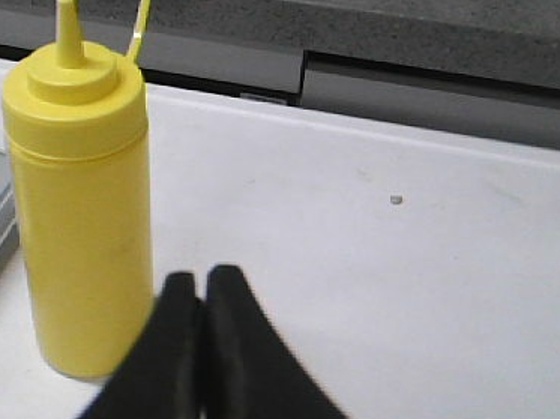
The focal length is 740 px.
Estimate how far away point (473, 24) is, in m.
0.514
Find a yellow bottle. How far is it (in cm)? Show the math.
Pixel: (75, 96)
Edges: (6, 136), (145, 142)
Size in the image = √((145 − 6)² + (142 − 136)²) = 139 px
Real size ≈ 5.9 cm
Depth = focal length × real size / size in the image = 740 × 5.9 / 139 = 31.4 cm
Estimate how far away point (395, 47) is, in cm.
53.4
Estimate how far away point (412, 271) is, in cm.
45.3
